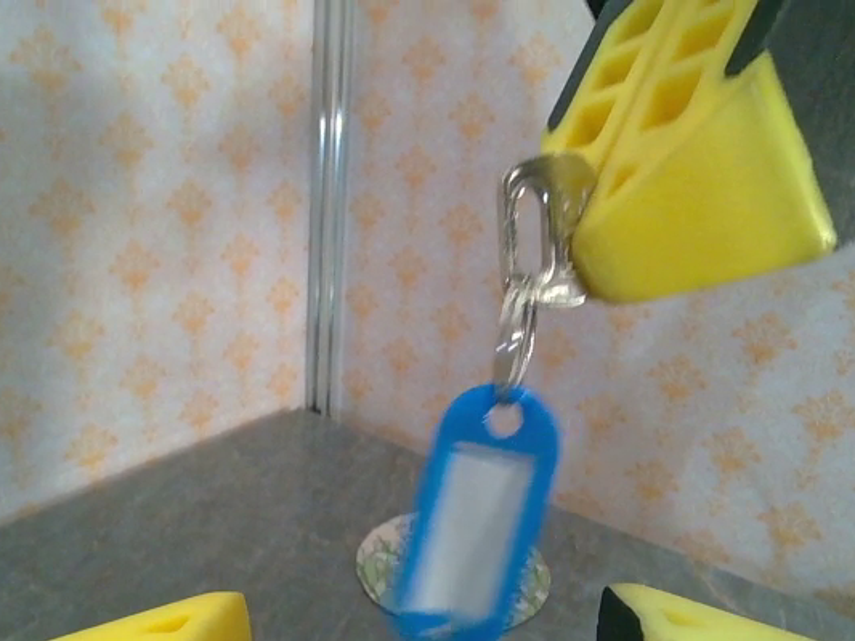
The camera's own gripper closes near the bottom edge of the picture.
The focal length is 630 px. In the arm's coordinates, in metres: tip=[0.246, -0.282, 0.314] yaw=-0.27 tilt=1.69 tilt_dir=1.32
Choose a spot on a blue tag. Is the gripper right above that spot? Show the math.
Blue tag: pixel (469, 523)
Going straight down, the gripper lands: below the picture
Gap right in the picture ≈ 0.006 m
Gap up in the picture ≈ 0.016 m
Picture right, in the arm's axes = (cos(yaw), sin(yaw)) = (cos(-0.27), sin(-0.27)) = (0.964, -0.267)
Picture up, in the arm's axes = (-sin(yaw), cos(yaw)) = (0.267, 0.964)
Move = gap right · picture right + gap up · picture up = 0.006 · (0.964, -0.267) + 0.016 · (0.267, 0.964) = (0.010, 0.014) m
Target = tip + move = (0.246, -0.282) + (0.010, 0.014) = (0.256, -0.268) m
Distance to move = √(0.010² + 0.014²) = 0.017 m
Lined up (within 0.02 m)? 0.017 < 0.02, so yes
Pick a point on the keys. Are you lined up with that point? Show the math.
Keys: pixel (555, 287)
Going straight down, the gripper lands: below the picture
Gap right in the picture ≈ 0.017 m
Gap up in the picture ≈ 0.031 m
Picture right, in the arm's axes = (cos(yaw), sin(yaw)) = (cos(-0.27), sin(-0.27)) = (0.964, -0.267)
Picture up, in the arm's axes = (-sin(yaw), cos(yaw)) = (0.267, 0.964)
Move = gap right · picture right + gap up · picture up = 0.017 · (0.964, -0.267) + 0.031 · (0.267, 0.964) = (0.025, 0.025) m
Target = tip + move = (0.246, -0.282) + (0.025, 0.025) = (0.271, -0.257) m
Distance to move = √(0.025² + 0.025²) = 0.035 m
Lined up (within 0.02 m)? 0.035 ≥ 0.02, so no
